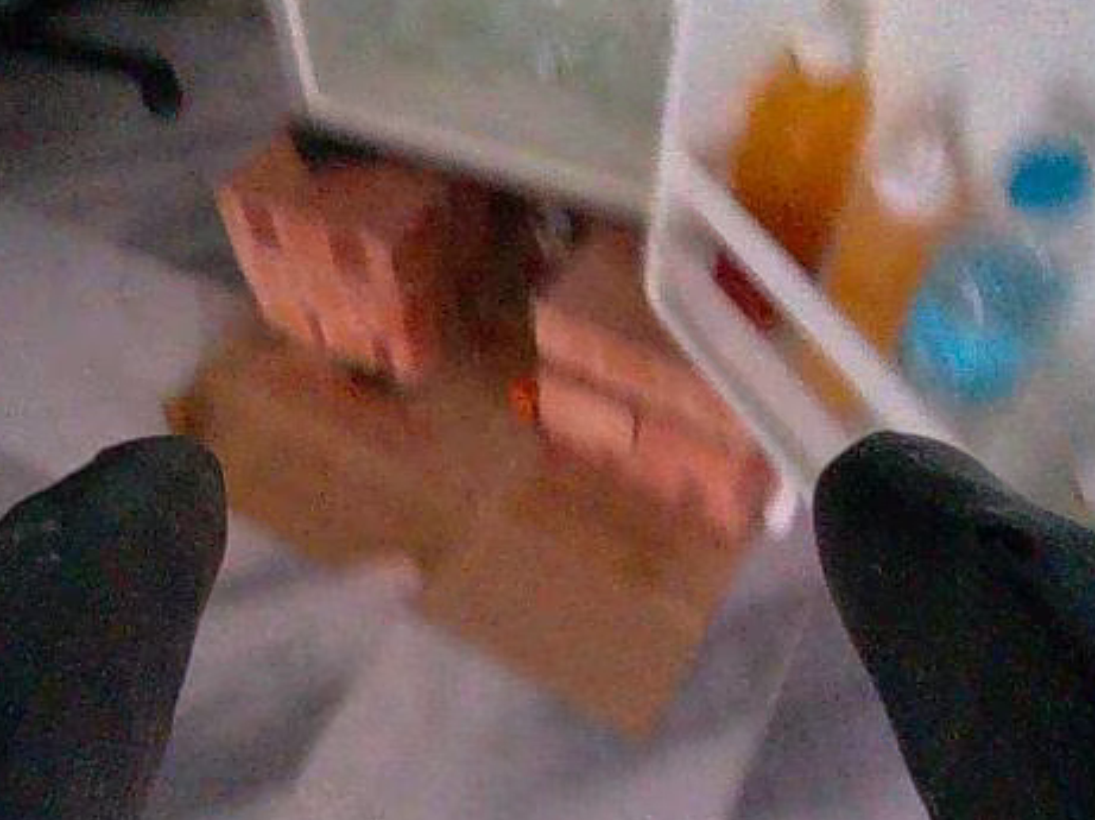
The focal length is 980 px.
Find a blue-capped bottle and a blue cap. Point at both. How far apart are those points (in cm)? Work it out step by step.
Blue-capped bottle: pixel (986, 314), depth ≈ 44.0 cm
Blue cap: pixel (1048, 172), depth ≈ 39.5 cm
Gap in the image plane ≈ 5.3 cm
Depth gap = 44.0 − 39.5 = 4.5 cm
Total distance = √(gap in the image plane² + depth gap²) = √(5.3² + 4.5²) = 7.0 cm
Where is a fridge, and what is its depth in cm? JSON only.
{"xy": [547, 29], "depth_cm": 84.2}
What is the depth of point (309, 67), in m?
0.878
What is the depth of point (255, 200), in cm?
91.4
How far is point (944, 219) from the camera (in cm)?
46.5
